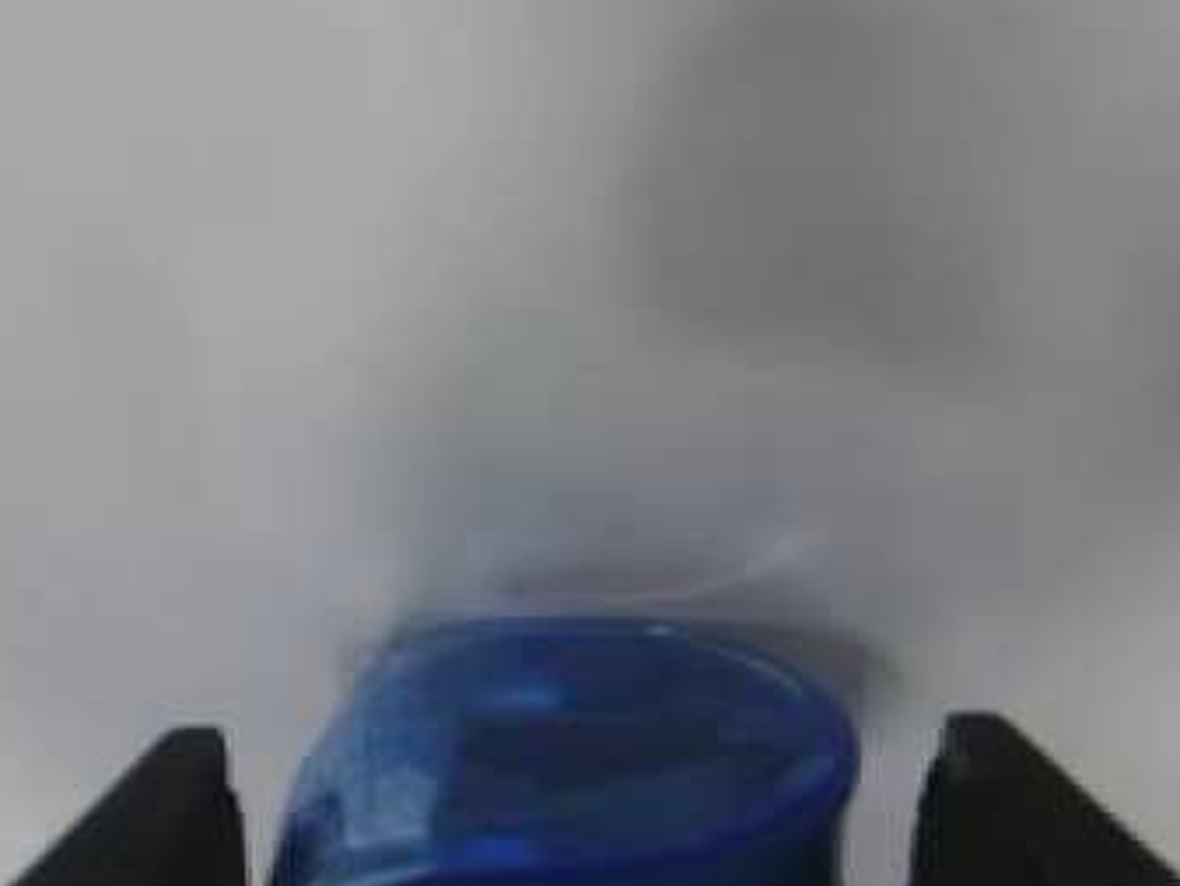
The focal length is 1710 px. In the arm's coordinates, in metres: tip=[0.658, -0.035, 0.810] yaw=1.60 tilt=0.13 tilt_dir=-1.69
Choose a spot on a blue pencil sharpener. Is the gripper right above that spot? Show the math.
Blue pencil sharpener: pixel (568, 849)
Going straight down, the gripper lands at: (568, 767)
Gap right in the image ≈ 0.002 m
Gap up in the image ≈ 0.005 m (measured parallel to the ground, though from here the point appears below the landing spot)
Image right, in the arm's axes = (cos(yaw), sin(yaw)) = (cos(1.60), sin(1.60)) = (-0.029, 1.000)
Image up, in the arm's axes = (-sin(yaw), cos(yaw)) = (-1.000, -0.029)
Move = gap right * image right + gap up * image up = 0.002 * (-0.029, 1.000) + 0.005 * (-1.000, -0.029) = (-0.005, 0.002) m
Goal = tip + move = (0.658, -0.035) + (-0.005, 0.002) = (0.653, -0.033) m
Length of the move = sqrt((-0.005)^2 + 0.002^2) = 0.005 m
Lined up (within 0.02 m)? 0.005 < 0.02, so yes
